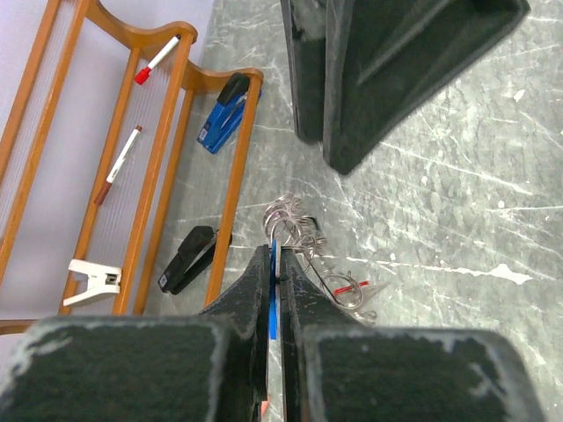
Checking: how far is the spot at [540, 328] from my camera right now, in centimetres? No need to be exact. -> about 36 centimetres
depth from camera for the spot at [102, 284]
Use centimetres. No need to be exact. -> about 45 centimetres
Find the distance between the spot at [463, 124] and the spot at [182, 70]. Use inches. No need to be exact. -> about 16 inches
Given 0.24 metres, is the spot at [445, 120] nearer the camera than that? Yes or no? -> no
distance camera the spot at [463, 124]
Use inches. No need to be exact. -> about 18 inches
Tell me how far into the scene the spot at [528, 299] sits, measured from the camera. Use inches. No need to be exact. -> about 15 inches
